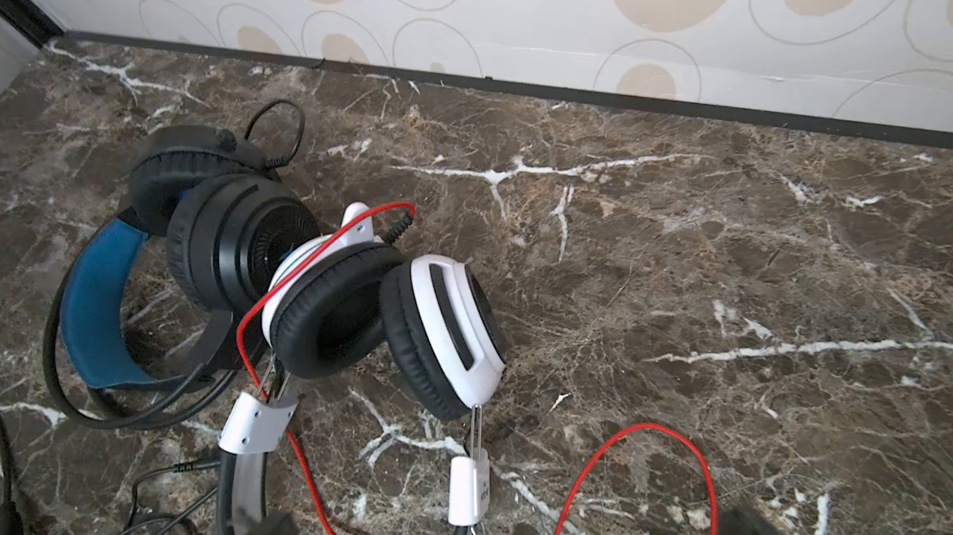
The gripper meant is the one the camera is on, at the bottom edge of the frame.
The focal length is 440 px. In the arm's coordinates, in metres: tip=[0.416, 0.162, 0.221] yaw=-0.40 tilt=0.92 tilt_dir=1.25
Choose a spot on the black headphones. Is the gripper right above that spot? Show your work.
Black headphones: pixel (207, 196)
Going straight down, the gripper lands at: (539, 516)
Gap right in the picture ≈ -0.210 m
Gap up in the picture ≈ 0.181 m
Picture right, in the arm's axes = (cos(yaw), sin(yaw)) = (cos(-0.40), sin(-0.40)) = (0.921, -0.389)
Picture up, in the arm's axes = (-sin(yaw), cos(yaw)) = (0.389, 0.921)
Move = gap right * picture right + gap up * picture up = -0.210 * (0.921, -0.389) + 0.181 * (0.389, 0.921) = (-0.123, 0.248) m
New position = tip + move = (0.416, 0.162) + (-0.123, 0.248) = (0.293, 0.410) m
Length of the move = sqrt((-0.123)^2 + 0.248^2) = 0.277 m
Lined up (within 0.02 m)? 0.277 >= 0.02, so no
